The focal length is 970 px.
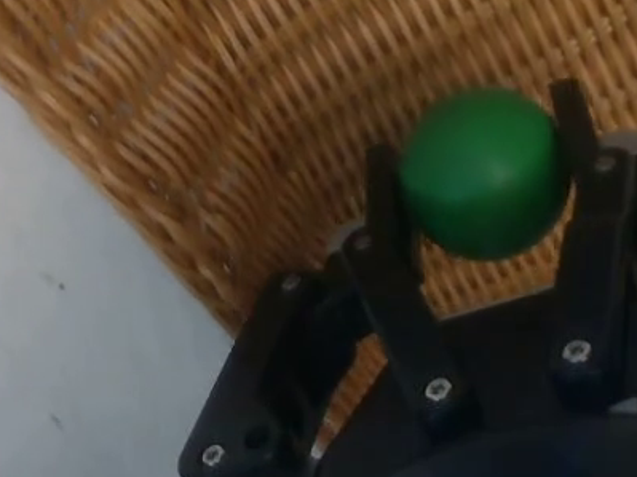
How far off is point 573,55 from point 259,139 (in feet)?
0.33

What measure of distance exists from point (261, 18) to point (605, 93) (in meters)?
0.11

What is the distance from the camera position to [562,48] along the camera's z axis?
0.30 m

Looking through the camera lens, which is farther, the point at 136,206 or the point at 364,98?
the point at 364,98

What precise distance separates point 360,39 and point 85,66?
82mm

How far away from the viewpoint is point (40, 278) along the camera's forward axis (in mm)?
357

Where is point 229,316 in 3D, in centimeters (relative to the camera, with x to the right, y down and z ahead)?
(-2.7, 2.3, 29.1)

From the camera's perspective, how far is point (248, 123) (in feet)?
1.01

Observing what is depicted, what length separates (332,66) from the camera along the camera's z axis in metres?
0.30

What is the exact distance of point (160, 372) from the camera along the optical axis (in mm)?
384

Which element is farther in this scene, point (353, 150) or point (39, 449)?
point (39, 449)

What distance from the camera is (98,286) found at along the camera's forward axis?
0.36 m

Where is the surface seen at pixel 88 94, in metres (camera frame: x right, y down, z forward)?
(-0.060, -0.037, 0.261)

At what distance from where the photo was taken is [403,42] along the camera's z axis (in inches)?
11.71

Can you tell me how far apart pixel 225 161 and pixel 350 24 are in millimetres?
55

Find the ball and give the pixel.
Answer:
[478,174]

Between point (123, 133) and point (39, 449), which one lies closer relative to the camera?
point (123, 133)

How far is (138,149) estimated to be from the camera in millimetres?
270
